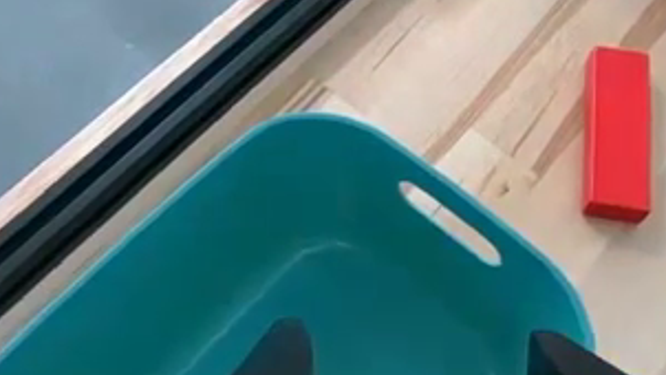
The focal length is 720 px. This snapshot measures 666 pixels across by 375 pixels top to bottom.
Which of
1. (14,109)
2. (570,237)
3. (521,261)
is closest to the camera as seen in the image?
(521,261)

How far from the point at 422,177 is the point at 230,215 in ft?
0.25

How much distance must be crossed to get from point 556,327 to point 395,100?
0.533 ft

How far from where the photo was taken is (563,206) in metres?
0.33

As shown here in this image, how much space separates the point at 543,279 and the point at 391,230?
0.251 feet

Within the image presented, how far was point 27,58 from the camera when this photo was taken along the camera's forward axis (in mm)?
1474

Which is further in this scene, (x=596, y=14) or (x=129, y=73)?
(x=129, y=73)

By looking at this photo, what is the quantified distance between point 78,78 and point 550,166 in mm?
1264

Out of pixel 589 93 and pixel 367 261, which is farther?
pixel 589 93

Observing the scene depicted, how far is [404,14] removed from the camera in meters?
0.39

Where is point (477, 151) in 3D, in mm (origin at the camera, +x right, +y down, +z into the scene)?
(72, -18, 349)

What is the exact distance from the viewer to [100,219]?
1.118 feet

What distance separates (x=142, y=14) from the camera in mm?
1513

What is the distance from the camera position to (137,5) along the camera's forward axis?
59.94 inches

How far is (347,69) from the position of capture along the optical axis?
374mm

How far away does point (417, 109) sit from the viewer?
0.36 m

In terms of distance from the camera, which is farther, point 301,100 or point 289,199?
point 301,100

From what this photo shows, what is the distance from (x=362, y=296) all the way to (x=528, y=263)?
9.2cm

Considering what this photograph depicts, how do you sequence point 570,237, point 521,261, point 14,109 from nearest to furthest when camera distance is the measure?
point 521,261
point 570,237
point 14,109

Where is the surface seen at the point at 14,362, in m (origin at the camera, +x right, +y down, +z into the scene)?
(-0.101, 0.056, 0.235)

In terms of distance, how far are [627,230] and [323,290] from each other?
147 millimetres

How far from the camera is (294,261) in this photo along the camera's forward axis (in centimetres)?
31.9

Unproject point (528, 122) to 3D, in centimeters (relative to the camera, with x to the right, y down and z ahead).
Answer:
(9.9, -3.3, 35.6)
